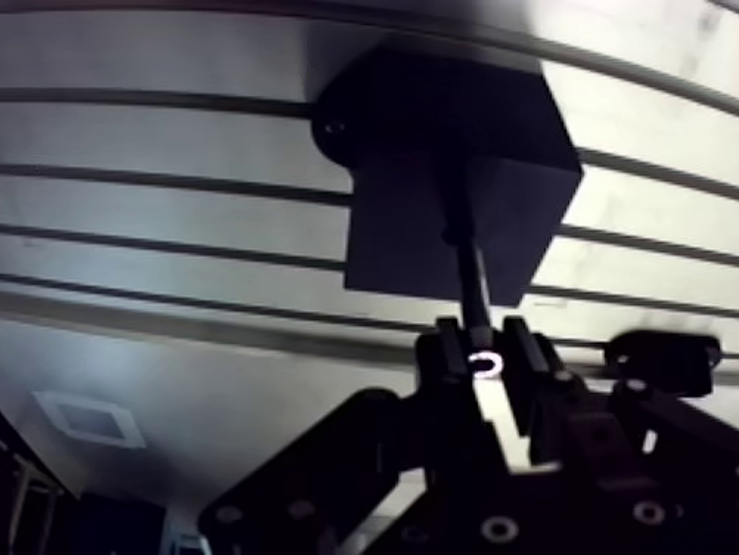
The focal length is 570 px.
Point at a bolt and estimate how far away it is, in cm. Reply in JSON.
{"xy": [471, 288], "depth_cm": 18.4}
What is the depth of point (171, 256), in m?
0.32
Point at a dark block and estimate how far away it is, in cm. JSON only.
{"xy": [407, 146], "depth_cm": 17.7}
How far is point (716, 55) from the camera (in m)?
0.21
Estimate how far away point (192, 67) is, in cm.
22.4
